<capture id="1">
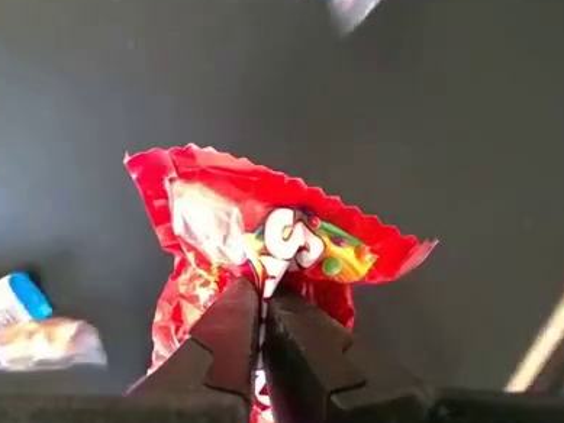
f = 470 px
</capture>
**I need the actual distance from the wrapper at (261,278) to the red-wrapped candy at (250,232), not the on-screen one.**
The straight-line distance between the wrapper at (261,278) and the red-wrapped candy at (250,232) is 1.1 centimetres.

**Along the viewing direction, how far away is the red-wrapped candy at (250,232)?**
The red-wrapped candy at (250,232) sits 10.2 centimetres from the camera.

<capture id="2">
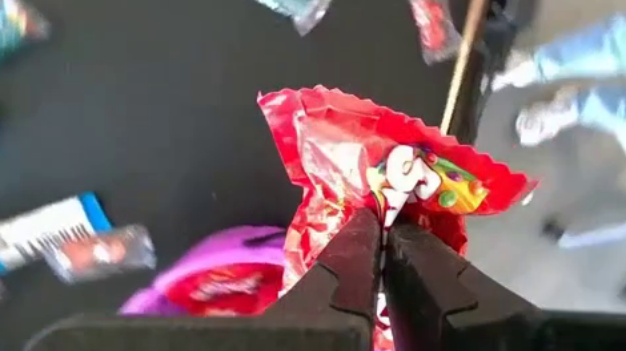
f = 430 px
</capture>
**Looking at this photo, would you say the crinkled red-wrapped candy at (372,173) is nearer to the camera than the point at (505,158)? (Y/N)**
Y

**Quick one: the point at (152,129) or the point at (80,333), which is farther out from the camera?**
Depth comparison of the point at (80,333) and the point at (152,129): the farther is the point at (152,129).

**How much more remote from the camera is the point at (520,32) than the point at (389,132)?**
In this image, the point at (520,32) is behind the point at (389,132) by roughly 23.6 centimetres.

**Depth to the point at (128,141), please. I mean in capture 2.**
The distance between the lens and the point at (128,141) is 36.3 centimetres.

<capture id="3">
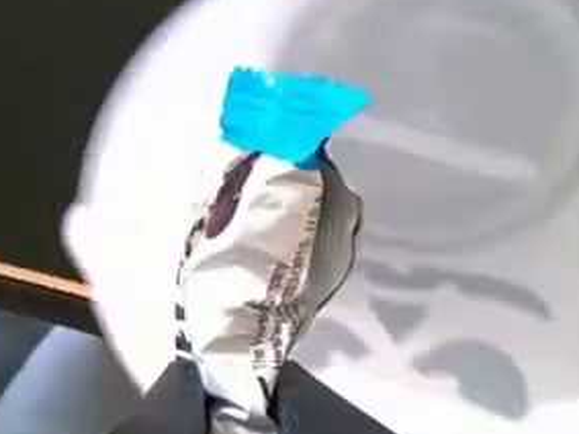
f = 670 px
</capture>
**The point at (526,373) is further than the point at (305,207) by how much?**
The range offset of the point at (526,373) beyond the point at (305,207) is 11.5 centimetres.

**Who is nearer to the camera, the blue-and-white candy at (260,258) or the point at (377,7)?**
In the depth comparison of the blue-and-white candy at (260,258) and the point at (377,7), the closer one is the blue-and-white candy at (260,258).

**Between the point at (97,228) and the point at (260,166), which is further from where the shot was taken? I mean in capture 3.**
Between the point at (260,166) and the point at (97,228), the one lying at greater depth is the point at (97,228).

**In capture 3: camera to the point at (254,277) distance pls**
From where the picture was taken, the point at (254,277) is about 9.1 centimetres away.

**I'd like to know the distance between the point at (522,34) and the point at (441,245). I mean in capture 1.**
Taking depth into account, the point at (522,34) and the point at (441,245) are 9.8 centimetres apart.

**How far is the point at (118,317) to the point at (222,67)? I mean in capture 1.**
The distance separating the point at (118,317) and the point at (222,67) is roughly 15.4 centimetres.

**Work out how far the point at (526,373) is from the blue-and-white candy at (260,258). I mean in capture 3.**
The point at (526,373) and the blue-and-white candy at (260,258) are 14.3 centimetres apart.

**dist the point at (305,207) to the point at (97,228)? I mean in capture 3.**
The distance separating the point at (305,207) and the point at (97,228) is roughly 7.4 centimetres.

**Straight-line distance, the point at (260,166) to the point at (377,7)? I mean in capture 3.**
The point at (260,166) and the point at (377,7) sit about 14.3 centimetres from each other.

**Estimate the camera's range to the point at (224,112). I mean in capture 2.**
In camera coordinates, the point at (224,112) has a depth of 36.8 centimetres.

